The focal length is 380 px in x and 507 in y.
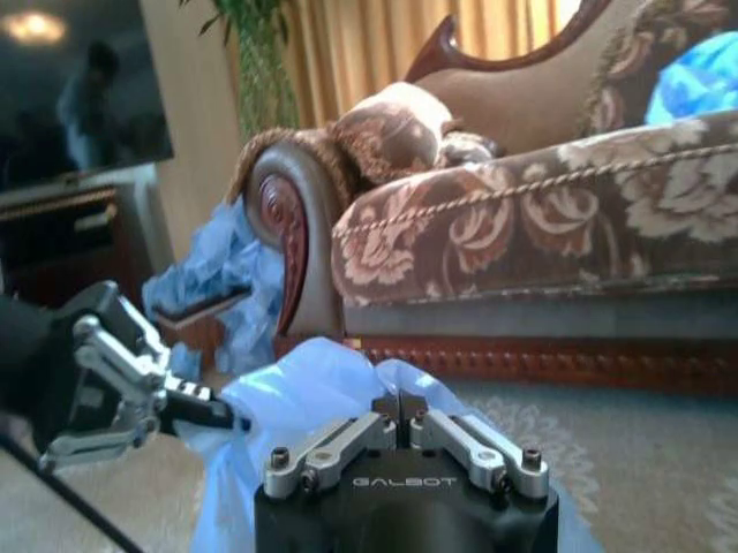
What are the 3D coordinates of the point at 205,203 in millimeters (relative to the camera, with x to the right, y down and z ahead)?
(-1135, -412, 2535)

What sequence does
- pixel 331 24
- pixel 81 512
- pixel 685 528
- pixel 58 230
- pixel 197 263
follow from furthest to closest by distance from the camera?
pixel 331 24, pixel 58 230, pixel 197 263, pixel 81 512, pixel 685 528

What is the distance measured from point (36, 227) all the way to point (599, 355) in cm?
234.1

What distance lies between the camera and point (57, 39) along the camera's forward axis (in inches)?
71.17

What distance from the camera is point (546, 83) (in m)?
1.461

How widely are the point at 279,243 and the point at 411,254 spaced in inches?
16.81

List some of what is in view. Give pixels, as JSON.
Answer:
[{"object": "bag", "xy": [311, 392]}]

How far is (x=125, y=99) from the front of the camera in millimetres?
1995

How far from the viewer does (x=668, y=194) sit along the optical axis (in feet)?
2.123

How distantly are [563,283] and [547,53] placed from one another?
1.099m

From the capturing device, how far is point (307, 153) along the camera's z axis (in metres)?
1.025

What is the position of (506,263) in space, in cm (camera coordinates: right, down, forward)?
(27.7, -3.2, 77.6)

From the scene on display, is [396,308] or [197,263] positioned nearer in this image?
[396,308]

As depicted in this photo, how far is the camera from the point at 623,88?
1131mm

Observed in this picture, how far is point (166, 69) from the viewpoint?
224.5cm

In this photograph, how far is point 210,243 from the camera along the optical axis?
4.946 feet

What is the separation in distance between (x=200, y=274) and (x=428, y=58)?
1.221 m

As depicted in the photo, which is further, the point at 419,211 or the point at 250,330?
the point at 250,330
